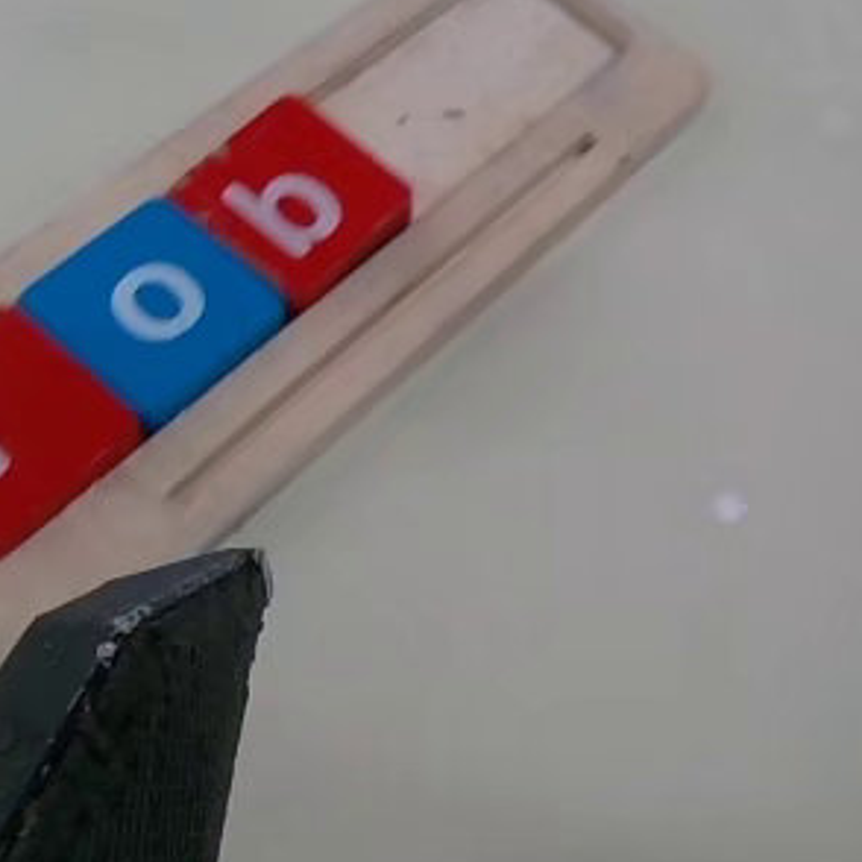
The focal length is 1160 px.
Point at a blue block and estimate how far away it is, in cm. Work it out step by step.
Position in the image: (153, 306)
Endpoints: (91, 241), (224, 374)
Size in the image = sqrt((224 - 91)^2 + (374 - 241)^2) = 188 px
Actual size: about 3.2 cm
Depth = focal length * actual size / size in the image = 1160 * 3.2 / 188 = 19.7 cm
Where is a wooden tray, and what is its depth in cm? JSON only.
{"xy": [491, 77], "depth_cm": 22.6}
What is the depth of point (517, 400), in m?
0.201
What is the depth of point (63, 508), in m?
0.179
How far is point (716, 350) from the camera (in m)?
0.212
